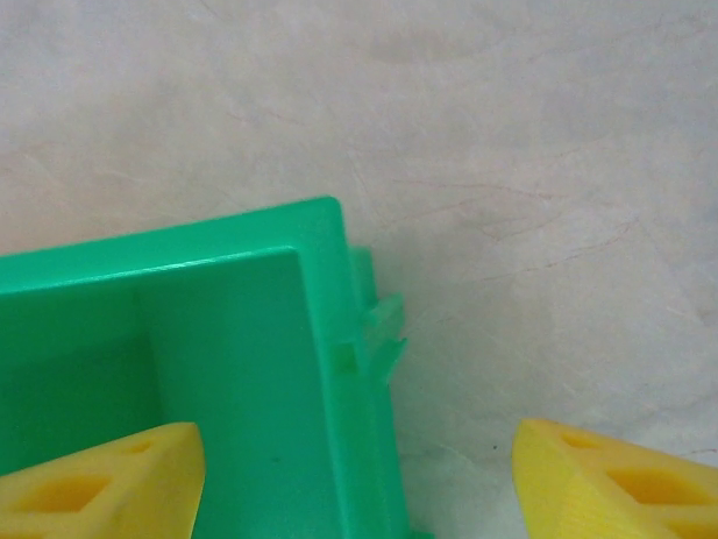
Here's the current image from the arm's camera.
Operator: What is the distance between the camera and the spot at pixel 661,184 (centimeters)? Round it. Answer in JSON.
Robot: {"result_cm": 15}
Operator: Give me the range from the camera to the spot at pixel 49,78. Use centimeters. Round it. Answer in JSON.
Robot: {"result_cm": 20}
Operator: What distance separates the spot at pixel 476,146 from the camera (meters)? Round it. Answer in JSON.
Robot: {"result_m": 0.16}
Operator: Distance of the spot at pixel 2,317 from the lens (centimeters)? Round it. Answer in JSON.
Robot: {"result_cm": 13}
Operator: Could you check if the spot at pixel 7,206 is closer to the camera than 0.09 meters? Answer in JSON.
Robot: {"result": false}
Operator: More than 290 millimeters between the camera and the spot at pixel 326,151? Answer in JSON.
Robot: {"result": false}
